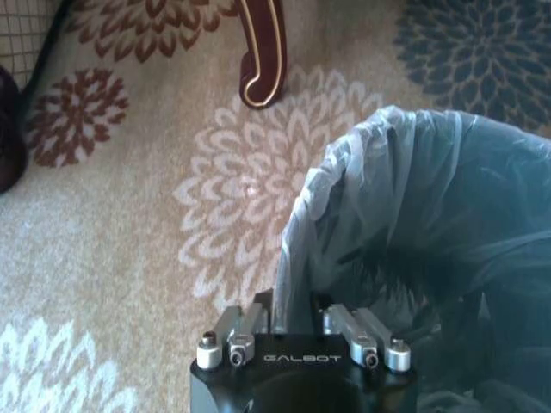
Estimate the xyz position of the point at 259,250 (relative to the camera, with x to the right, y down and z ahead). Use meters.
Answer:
(-0.034, 0.052, 0.458)

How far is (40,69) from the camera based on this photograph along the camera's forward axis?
666mm

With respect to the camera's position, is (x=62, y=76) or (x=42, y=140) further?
(x=62, y=76)

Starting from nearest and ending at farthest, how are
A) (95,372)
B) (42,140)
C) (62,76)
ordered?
(95,372)
(42,140)
(62,76)

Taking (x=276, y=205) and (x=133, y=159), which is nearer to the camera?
(x=276, y=205)

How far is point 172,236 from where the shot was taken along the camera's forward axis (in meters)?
0.478

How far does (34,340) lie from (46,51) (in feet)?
1.828

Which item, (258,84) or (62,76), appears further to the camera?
(62,76)

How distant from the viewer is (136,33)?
2.271ft

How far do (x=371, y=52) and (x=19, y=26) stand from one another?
2.398 feet

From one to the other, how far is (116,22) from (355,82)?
615 millimetres

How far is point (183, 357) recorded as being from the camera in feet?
1.317

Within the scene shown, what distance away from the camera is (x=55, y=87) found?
25.32 inches

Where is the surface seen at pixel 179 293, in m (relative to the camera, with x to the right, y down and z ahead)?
(-0.159, 0.101, 0.439)

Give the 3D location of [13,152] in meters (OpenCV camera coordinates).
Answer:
(-0.514, -0.080, 0.534)

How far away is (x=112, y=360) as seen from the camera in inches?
15.97

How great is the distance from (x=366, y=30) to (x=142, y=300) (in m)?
0.611

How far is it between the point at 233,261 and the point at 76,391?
0.258 m

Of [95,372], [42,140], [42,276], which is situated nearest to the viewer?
[95,372]

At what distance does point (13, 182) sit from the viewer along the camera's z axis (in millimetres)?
541

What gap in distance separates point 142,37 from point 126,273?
18.34 inches

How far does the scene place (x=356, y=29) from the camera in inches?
24.82

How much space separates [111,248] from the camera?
0.477 m
